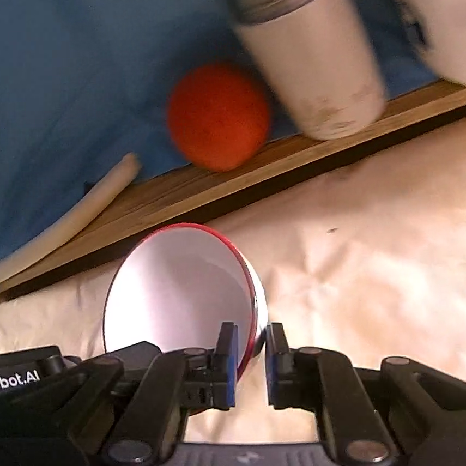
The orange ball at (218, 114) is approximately 6.9 cm in width.
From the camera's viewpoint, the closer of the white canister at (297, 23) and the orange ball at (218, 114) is the white canister.
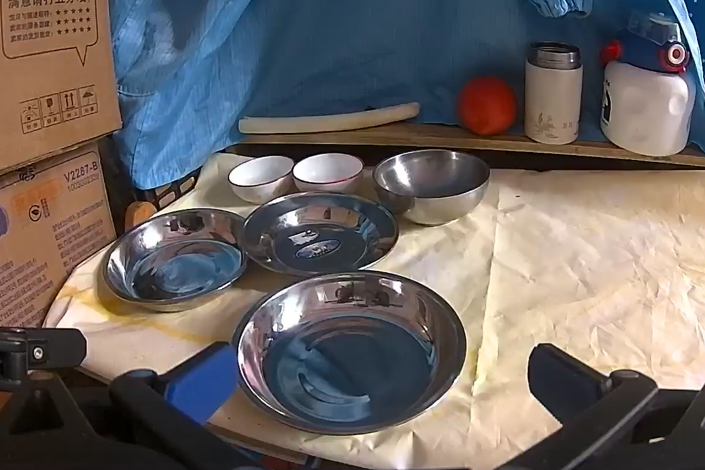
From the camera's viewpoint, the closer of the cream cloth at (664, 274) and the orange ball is the cream cloth.
